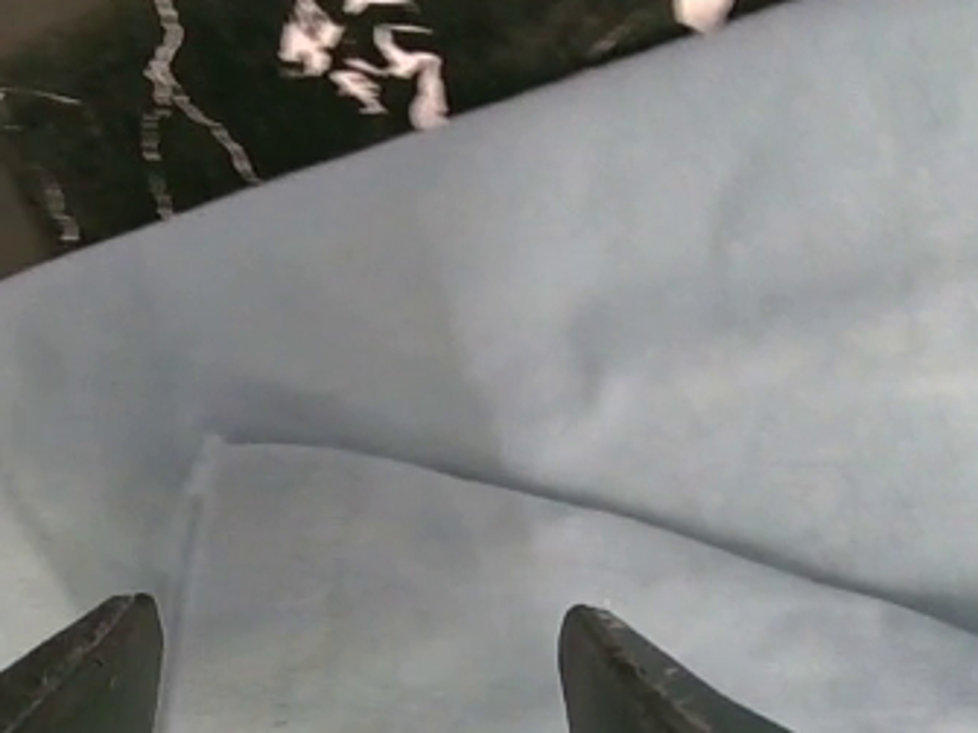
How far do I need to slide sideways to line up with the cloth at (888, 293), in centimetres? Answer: 7.6 centimetres right
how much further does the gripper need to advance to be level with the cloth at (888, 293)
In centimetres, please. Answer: 4.5 centimetres
